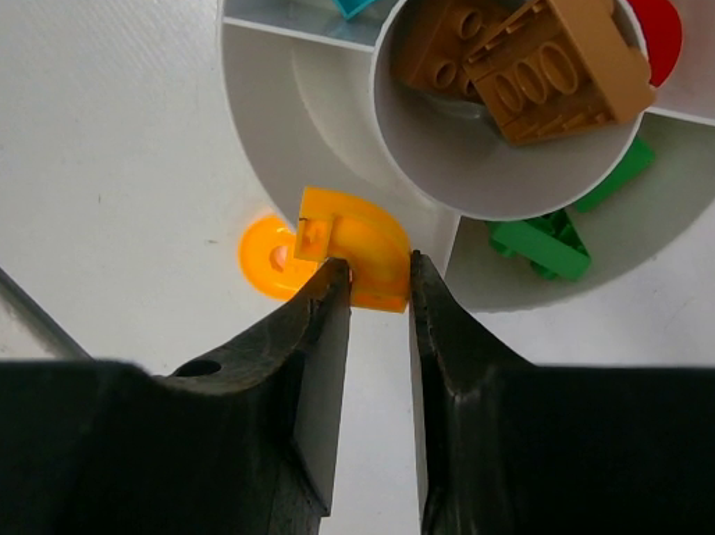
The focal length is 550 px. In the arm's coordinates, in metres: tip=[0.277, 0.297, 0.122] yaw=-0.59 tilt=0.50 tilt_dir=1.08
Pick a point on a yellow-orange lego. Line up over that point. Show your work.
Yellow-orange lego: pixel (354, 232)
Spot straight below the gripper: (380, 266)
Error right in the picture ≈ -0.006 m
Error up in the picture ≈ 0.011 m
Picture right, in the arm's axes = (cos(yaw), sin(yaw)) = (cos(-0.59), sin(-0.59)) = (0.831, -0.556)
Picture up, in the arm's axes = (-sin(yaw), cos(yaw)) = (0.556, 0.831)
Move = error right * picture right + error up * picture up = -0.006 * (0.831, -0.556) + 0.011 * (0.556, 0.831) = (0.001, 0.012) m
New position = tip + move = (0.277, 0.297) + (0.001, 0.012) = (0.278, 0.309) m
Length of the move = sqrt(0.001^2 + 0.012^2) = 0.012 m
Lined up already (within 0.02 m)? 0.012 < 0.02, so yes
